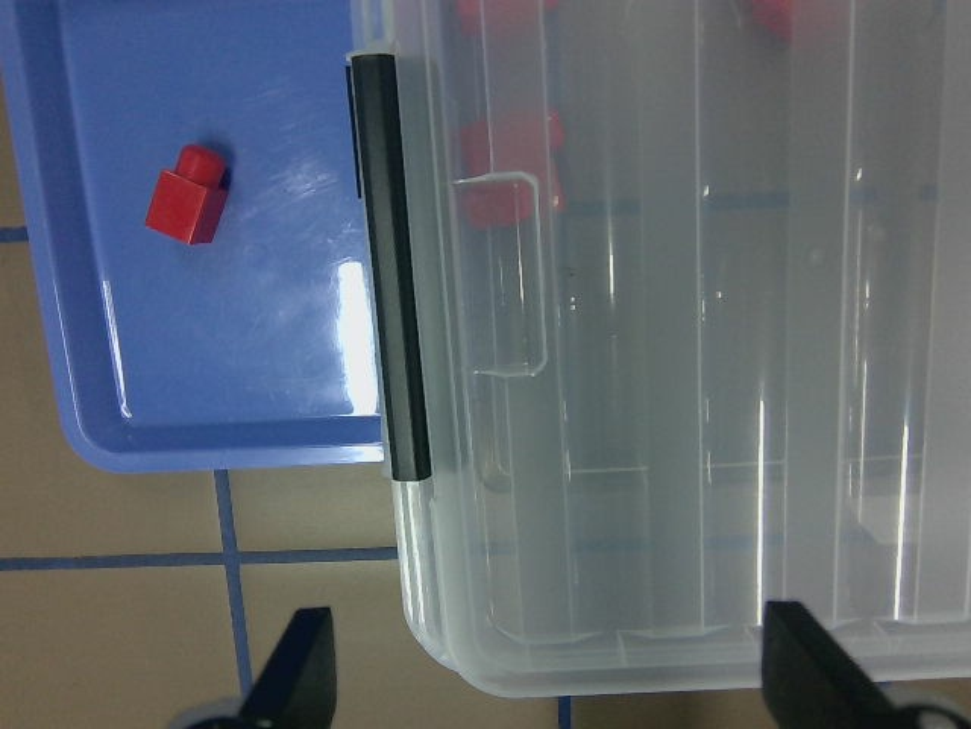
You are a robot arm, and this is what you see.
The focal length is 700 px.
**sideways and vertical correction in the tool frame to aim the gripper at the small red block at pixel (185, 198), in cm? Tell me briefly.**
You'd move 20.1 cm to the left and 13.2 cm up.

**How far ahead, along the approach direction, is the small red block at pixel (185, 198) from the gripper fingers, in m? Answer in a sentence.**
The remaining forward travel before the fingers are even with the small red block at pixel (185, 198) is 0.290 m.

